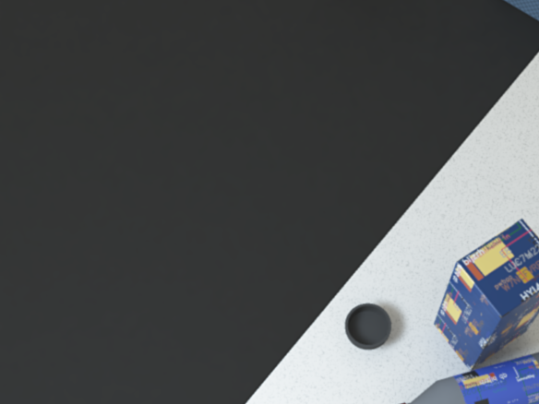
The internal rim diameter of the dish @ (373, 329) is 4.8 cm.
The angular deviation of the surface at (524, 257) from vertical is 90 deg.
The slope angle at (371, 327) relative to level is 0 deg.
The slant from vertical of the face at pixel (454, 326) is 0 deg.
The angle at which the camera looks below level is 63 deg.
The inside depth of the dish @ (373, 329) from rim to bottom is 1.5 cm.
